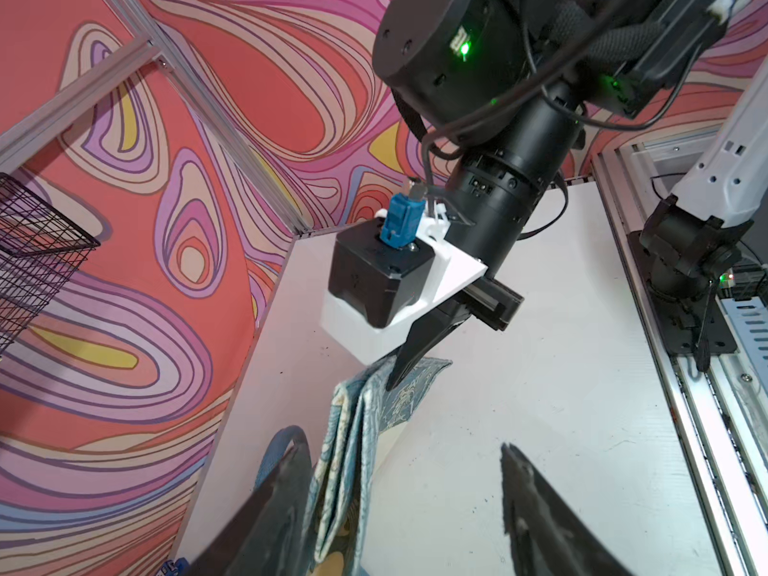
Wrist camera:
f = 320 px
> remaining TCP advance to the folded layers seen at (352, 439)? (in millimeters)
42mm
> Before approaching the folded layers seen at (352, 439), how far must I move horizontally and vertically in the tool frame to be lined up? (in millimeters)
Left: 23mm, down: 42mm
